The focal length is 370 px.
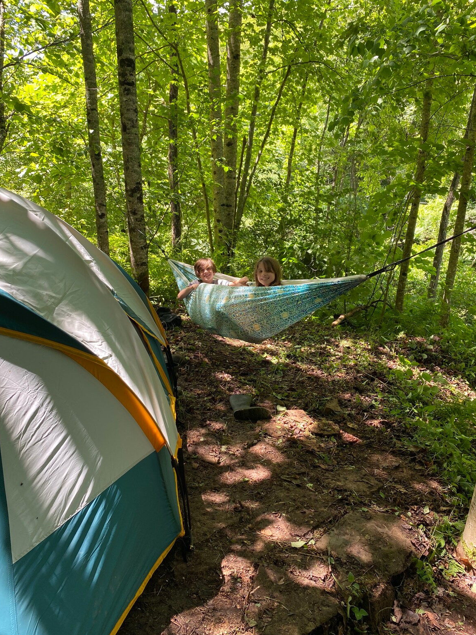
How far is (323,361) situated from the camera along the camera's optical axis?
10.8 feet

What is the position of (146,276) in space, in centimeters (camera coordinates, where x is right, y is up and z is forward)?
(-82, 36, 332)

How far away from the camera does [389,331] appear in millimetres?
3772

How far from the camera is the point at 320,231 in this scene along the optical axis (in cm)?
430

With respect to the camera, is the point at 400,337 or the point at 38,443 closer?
the point at 38,443

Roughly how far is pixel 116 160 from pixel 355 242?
292 centimetres

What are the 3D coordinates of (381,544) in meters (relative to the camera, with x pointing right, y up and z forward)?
(0.59, -0.93, 1.54)

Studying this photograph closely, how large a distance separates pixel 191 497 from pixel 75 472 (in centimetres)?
78

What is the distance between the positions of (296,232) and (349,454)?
3071mm

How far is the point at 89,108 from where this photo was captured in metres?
3.53

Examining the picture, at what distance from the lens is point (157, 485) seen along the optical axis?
4.76 feet

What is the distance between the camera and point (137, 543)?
1.33 metres

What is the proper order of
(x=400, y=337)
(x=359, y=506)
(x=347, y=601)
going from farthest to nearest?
1. (x=400, y=337)
2. (x=359, y=506)
3. (x=347, y=601)

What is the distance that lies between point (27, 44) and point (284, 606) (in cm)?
511

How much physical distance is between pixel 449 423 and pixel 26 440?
2261 millimetres

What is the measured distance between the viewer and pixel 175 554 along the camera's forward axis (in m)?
1.52

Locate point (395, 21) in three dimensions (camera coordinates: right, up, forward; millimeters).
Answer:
(1028, 1932, 2432)

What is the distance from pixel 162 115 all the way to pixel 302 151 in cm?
294

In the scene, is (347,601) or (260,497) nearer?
(347,601)

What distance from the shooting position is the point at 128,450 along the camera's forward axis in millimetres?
1350

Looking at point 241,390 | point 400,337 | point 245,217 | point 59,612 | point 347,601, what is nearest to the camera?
point 59,612

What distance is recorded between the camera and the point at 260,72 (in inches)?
178

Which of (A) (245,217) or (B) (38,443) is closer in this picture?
(B) (38,443)
